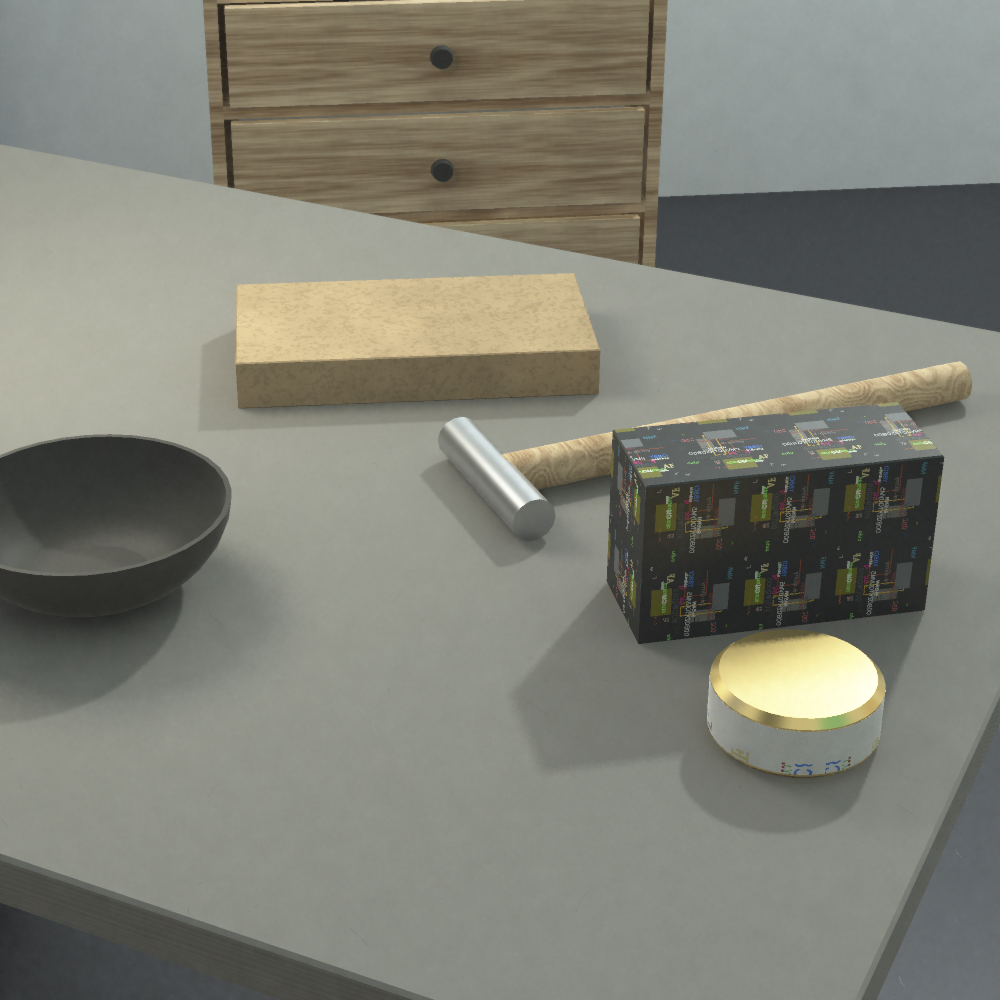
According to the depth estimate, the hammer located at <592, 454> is 1.3m from the camera.
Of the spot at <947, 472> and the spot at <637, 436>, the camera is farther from the spot at <947, 472>.
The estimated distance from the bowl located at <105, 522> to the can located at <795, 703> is 0.4m.
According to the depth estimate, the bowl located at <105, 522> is 1.2m from the camera.
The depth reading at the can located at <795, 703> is 1.0m.
